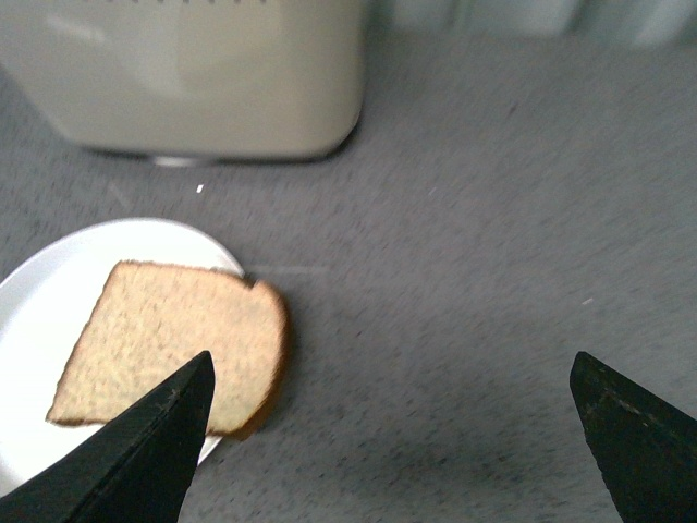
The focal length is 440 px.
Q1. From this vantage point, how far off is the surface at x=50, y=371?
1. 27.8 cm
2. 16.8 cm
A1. 1

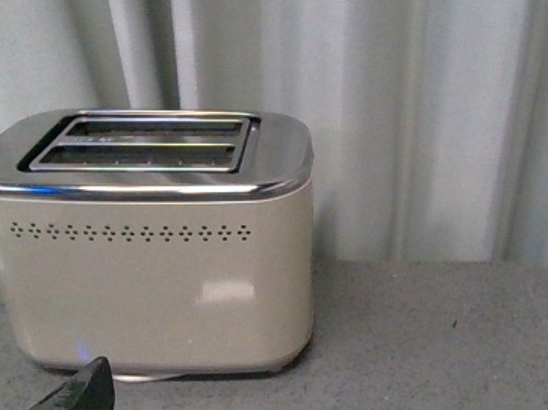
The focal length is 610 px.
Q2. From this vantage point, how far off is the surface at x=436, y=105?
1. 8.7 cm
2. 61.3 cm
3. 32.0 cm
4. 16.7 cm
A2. 2

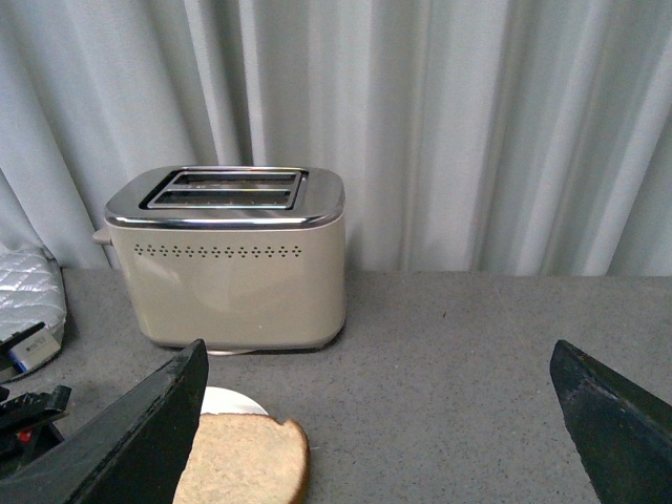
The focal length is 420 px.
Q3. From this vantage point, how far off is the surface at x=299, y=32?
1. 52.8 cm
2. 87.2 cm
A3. 1

